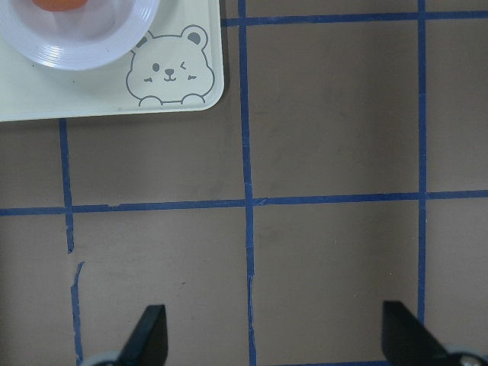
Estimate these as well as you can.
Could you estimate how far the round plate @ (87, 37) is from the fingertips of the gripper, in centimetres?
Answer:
The fingertips are 44.1 centimetres from the round plate @ (87, 37).
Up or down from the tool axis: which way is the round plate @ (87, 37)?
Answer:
To aim directly at the round plate @ (87, 37), the end effector must shift, in its own frame, up.
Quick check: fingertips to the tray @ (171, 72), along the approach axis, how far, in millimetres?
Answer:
Looks like 323 millimetres.
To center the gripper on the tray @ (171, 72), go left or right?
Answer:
From what I can see, left.
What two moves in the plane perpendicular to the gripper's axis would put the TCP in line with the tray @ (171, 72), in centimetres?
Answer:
To line the gripper up with the tray @ (171, 72) in its own frame, it should move 10.9 centimetres left and 16.7 centimetres up.
